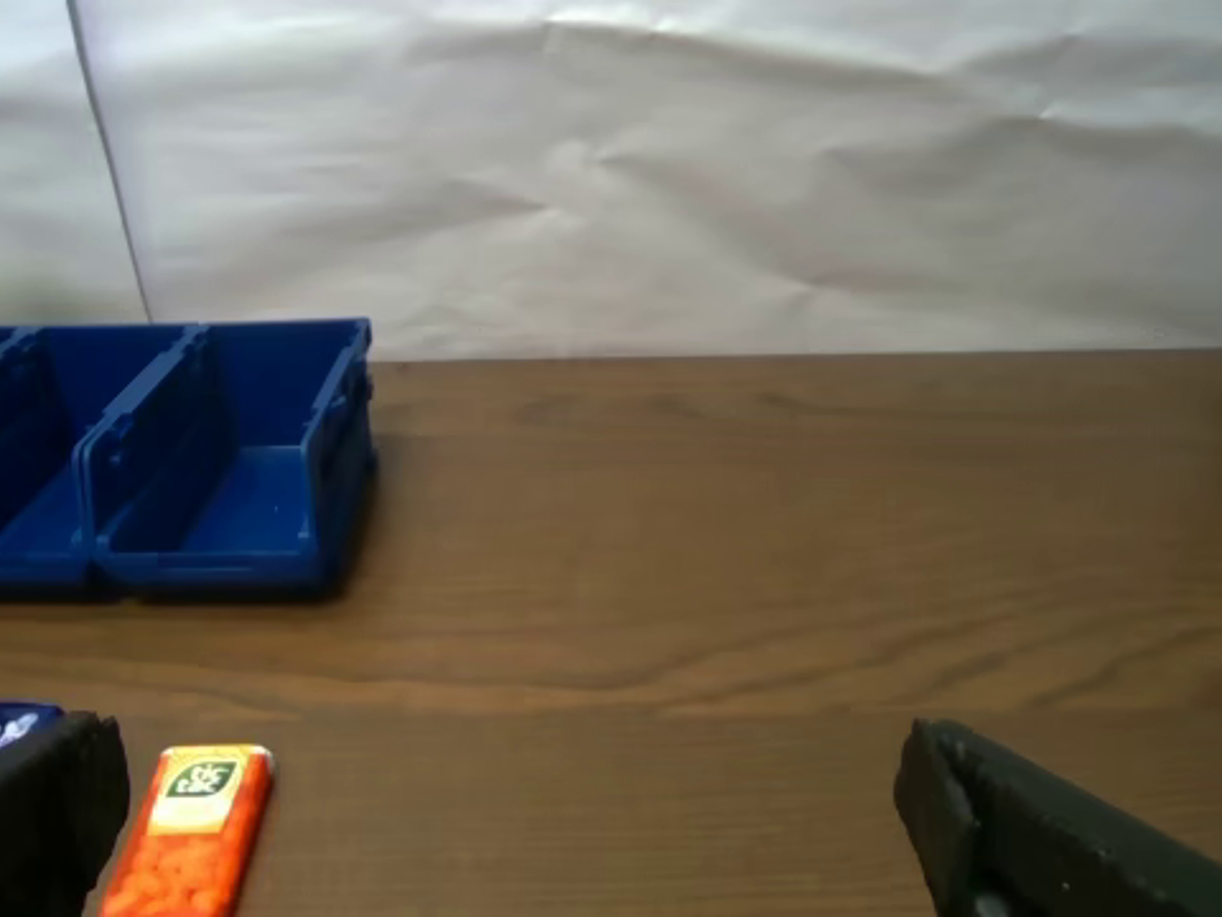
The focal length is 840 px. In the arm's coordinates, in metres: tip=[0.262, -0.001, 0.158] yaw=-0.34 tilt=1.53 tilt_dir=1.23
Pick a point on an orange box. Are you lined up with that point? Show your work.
Orange box: pixel (176, 880)
Going straight down, the gripper lands: below the image
Gap right in the image ≈ -0.108 m
Gap up in the image ≈ 0.077 m
Image right, in the arm's axes = (cos(yaw), sin(yaw)) = (cos(-0.34), sin(-0.34)) = (0.943, -0.333)
Image up, in the arm's axes = (-sin(yaw), cos(yaw)) = (0.333, 0.943)
Move = gap right × image right + gap up × image up = -0.108 × (0.943, -0.333) + 0.077 × (0.333, 0.943) = (-0.076, 0.109) m
New position = tip + move = (0.262, -0.001) + (-0.076, 0.109) = (0.186, 0.108) m
Length of the move = √((-0.076)² + 0.109²) = 0.133 m
Lined up (within 0.02 m)? 0.133 ≥ 0.02, so no
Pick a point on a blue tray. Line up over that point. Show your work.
Blue tray: pixel (143, 457)
Going straight down, the gripper lands: below the image
Gap right in the image ≈ -0.181 m
Gap up in the image ≈ 0.260 m
Image right, in the arm's axes = (cos(yaw), sin(yaw)) = (cos(-0.34), sin(-0.34)) = (0.943, -0.333)
Image up, in the arm's axes = (-sin(yaw), cos(yaw)) = (0.333, 0.943)
Move = gap right × image right + gap up × image up = -0.181 × (0.943, -0.333) + 0.260 × (0.333, 0.943) = (-0.084, 0.305) m
New position = tip + move = (0.262, -0.001) + (-0.084, 0.305) = (0.178, 0.304) m
Length of the move = √((-0.084)² + 0.305²) = 0.316 m
Lined up before the move (within 0.02 m)? 0.316 ≥ 0.02, so no
